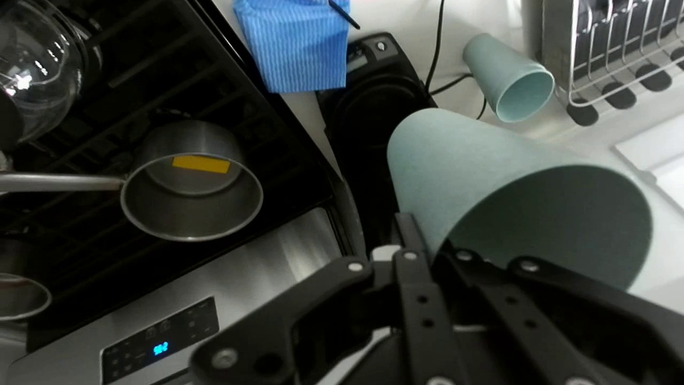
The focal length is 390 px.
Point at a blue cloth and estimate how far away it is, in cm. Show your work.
Pixel: (295, 30)
Edges: (249, 46), (346, 46)
Size in pixels = 346 − 249 = 97 px
True size ≈ 13.8 cm
Depth = focal length × true size / size in pixels = 390 × 13.8 / 97 = 55.5 cm
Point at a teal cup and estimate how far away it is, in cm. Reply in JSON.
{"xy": [514, 79], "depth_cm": 54.1}
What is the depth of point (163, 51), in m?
0.49
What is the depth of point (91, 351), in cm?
73.9
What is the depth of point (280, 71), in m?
0.58
